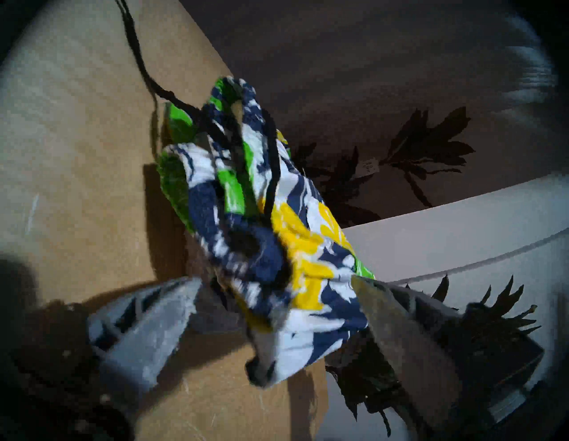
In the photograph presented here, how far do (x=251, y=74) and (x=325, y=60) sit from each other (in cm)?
30.1

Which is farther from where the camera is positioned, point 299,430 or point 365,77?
point 365,77

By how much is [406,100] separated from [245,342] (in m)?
1.274

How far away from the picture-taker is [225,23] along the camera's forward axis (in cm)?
62.5

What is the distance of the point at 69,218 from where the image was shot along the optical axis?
0.306ft

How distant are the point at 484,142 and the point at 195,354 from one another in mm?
1587

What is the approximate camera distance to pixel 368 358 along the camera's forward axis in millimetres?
762

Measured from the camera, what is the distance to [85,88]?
0.108 meters

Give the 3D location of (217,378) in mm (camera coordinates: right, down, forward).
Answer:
(-52, 132, 163)

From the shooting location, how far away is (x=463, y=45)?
2.268 ft

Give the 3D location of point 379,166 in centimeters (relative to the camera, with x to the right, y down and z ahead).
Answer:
(51.5, -27.2, 108.4)

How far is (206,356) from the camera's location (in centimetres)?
16.1

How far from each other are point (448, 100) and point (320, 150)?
0.770m

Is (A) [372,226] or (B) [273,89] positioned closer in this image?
(A) [372,226]

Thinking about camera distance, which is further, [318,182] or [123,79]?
[318,182]

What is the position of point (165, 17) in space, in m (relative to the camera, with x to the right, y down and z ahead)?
(-0.130, -0.227, 0.193)

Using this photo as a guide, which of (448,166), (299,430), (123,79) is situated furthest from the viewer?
(448,166)

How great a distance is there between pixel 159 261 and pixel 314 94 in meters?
1.018

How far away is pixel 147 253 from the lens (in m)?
0.136

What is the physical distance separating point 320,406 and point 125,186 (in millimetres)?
503

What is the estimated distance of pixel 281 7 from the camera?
0.594 metres

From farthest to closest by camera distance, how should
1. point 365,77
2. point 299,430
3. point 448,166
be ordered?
1. point 448,166
2. point 365,77
3. point 299,430

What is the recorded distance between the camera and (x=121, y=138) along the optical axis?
0.133 metres
